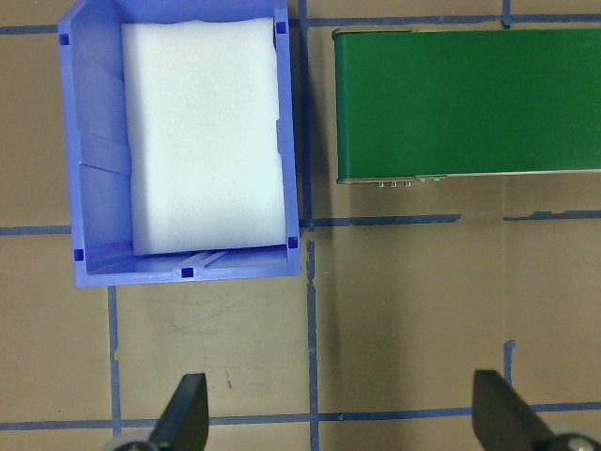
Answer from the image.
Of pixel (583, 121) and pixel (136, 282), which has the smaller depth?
Pixel (136, 282)

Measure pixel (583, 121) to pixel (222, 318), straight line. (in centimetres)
45.8 cm

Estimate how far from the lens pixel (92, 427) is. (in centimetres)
53.5 cm

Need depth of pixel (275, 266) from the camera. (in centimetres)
38.9 cm

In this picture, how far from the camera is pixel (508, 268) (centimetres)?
53.0 cm

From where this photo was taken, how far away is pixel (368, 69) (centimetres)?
44.9 cm

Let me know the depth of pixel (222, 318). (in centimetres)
53.1 cm

